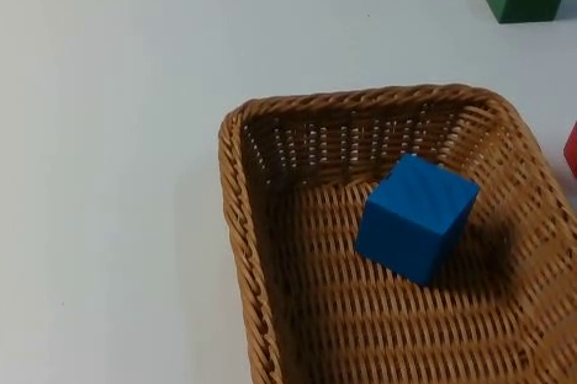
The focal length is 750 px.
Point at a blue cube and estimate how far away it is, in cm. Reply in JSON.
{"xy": [413, 220], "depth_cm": 44.4}
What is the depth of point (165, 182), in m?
0.564
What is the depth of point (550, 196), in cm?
45.0
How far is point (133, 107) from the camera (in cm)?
62.5
